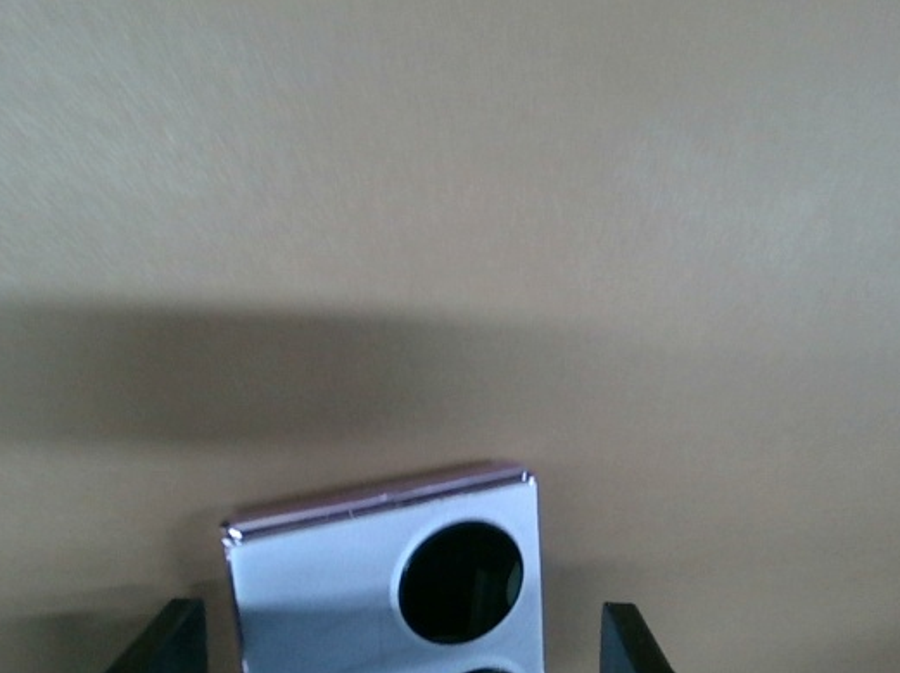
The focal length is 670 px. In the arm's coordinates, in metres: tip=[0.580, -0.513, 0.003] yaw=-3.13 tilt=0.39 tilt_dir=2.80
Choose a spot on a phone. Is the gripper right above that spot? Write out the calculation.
Phone: pixel (323, 616)
Where the gripper would land: (405, 617)
Offset right in the image ≈ -0.021 m
Offset up in the image ≈ 0.010 m
Image right, in the arm's axes = (cos(yaw), sin(yaw)) = (cos(-3.13), sin(-3.13)) = (-1.000, -0.012)
Image up, in the arm's axes = (-sin(yaw), cos(yaw)) = (0.012, -1.000)
Move = offset right × image right + offset up × image up = -0.021 × (-1.000, -0.012) + 0.010 × (0.012, -1.000) = (0.021, -0.010) m
Goal = tip + move = (0.580, -0.513) + (0.021, -0.010) = (0.601, -0.523) m
Length of the move = √(0.021² + (-0.010)²) = 0.023 m
Lined up (within 0.02 m)? 0.023 ≥ 0.02, so no
